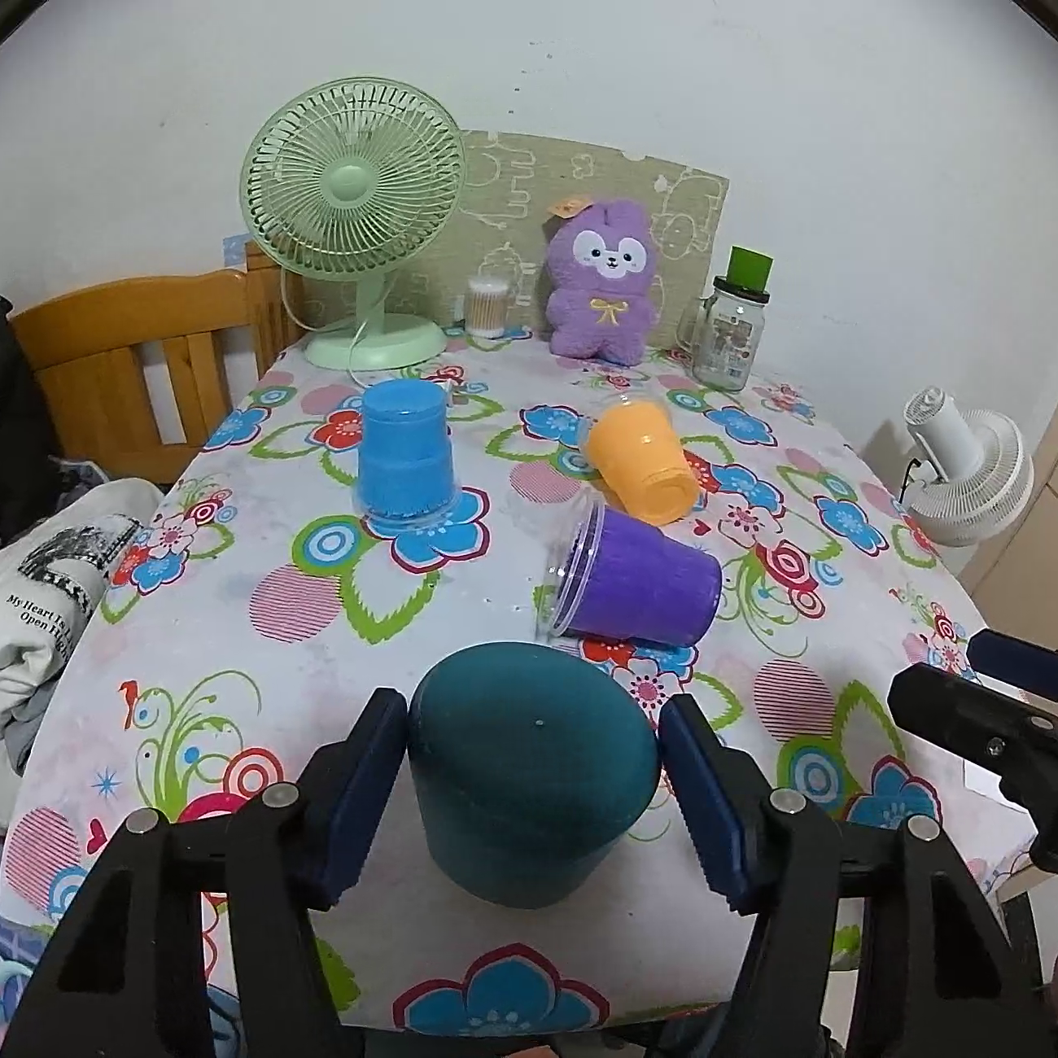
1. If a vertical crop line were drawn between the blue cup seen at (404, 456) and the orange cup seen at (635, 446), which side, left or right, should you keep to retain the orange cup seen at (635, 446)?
Right
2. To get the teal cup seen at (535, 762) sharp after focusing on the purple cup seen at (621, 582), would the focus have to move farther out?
No
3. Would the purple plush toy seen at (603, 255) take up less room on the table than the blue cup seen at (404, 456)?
No
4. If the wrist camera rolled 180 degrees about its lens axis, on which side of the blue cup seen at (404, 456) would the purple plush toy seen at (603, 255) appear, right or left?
Left
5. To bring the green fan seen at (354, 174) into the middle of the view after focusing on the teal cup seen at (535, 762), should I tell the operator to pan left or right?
Left
